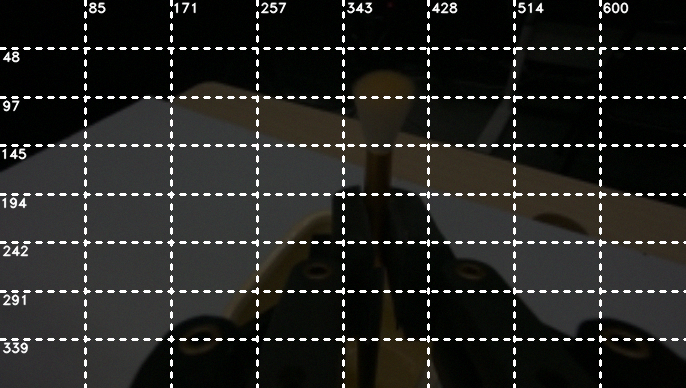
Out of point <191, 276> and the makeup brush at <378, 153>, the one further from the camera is point <191, 276>.
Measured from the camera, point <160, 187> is 364 mm away.
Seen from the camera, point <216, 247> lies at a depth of 301 mm.
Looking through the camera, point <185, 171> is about 381 mm away.
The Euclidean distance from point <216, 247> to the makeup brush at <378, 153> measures 249 mm.
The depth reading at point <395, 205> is 92 mm.
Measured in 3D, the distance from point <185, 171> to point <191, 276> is 142 mm.
